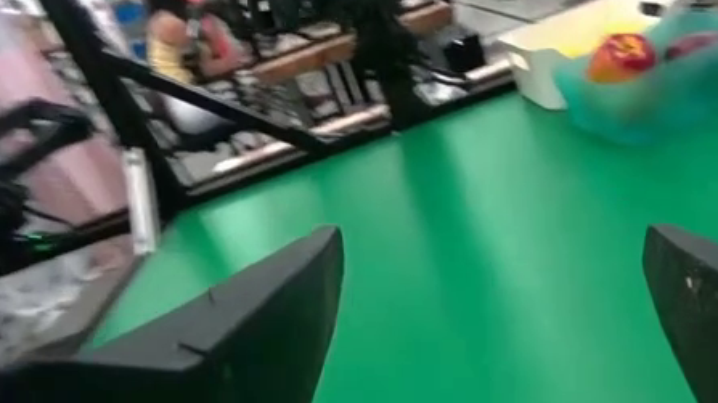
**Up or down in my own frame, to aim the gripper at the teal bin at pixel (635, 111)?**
down

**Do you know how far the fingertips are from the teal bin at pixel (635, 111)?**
42.2 cm

